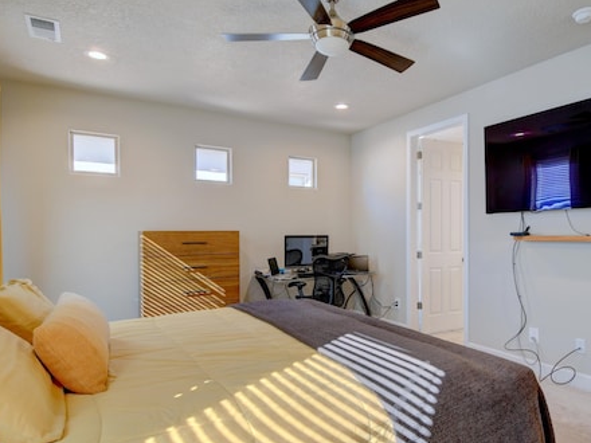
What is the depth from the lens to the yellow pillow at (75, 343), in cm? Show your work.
Opposite edges: (70, 292), (71, 392)
Physical span across the view ≈ 35.8 cm
Span in pixels = √((71 − 70)² + (392 − 292)²) = 100 px
Focal length ≈ 370 px
Depth = focal length × physical span ÷ span in pixels = 370 × 35.8 ÷ 100 = 132.5 cm
